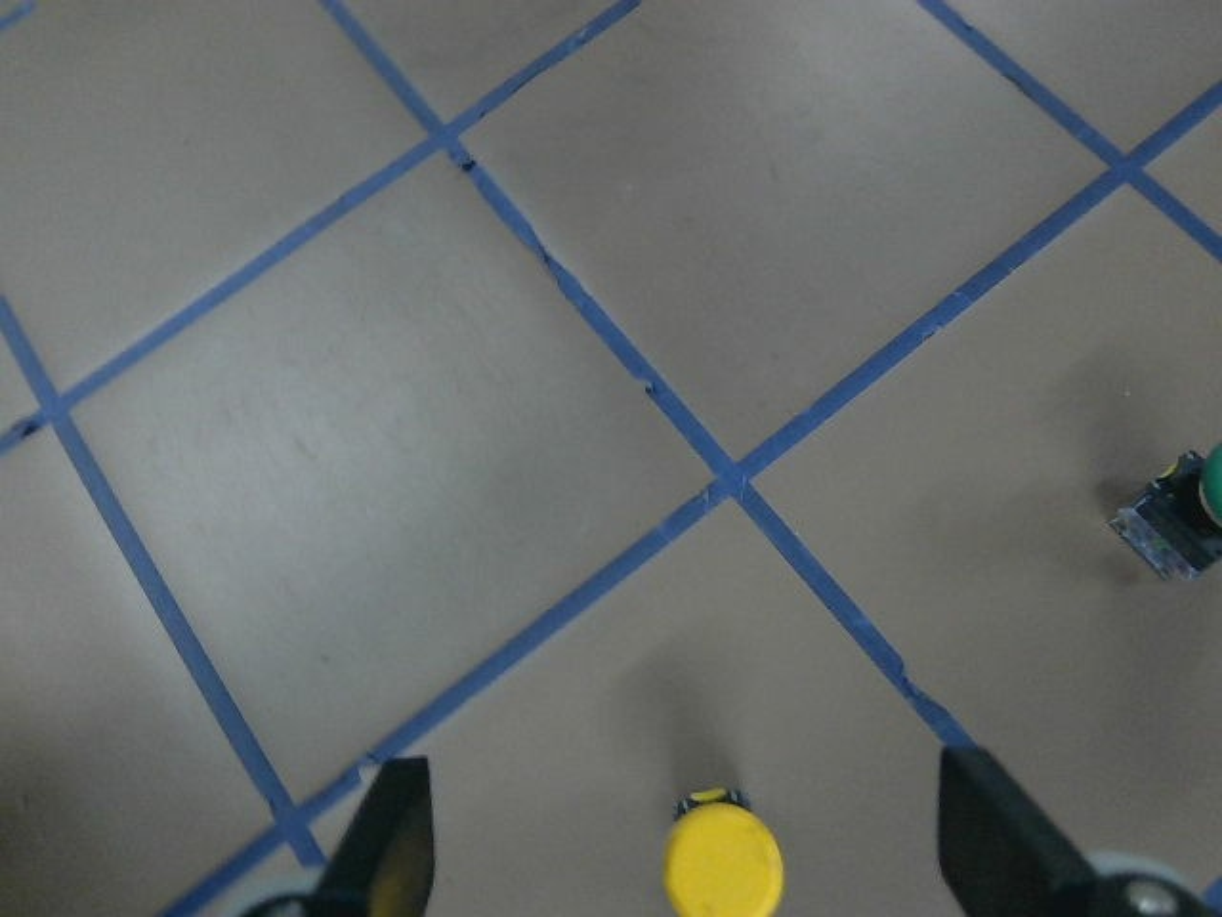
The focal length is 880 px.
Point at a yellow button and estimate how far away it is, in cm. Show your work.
Position in the image: (722, 854)
Edges: (665, 859), (779, 859)
Size in the image = 779 - 665 = 114 px
True size ~ 3.7 cm
Distance = focal length * true size / size in the image = 880 * 3.7 / 114 = 28.6 cm
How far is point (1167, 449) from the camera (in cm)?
37.8
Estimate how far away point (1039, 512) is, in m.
0.38
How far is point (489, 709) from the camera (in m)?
0.38
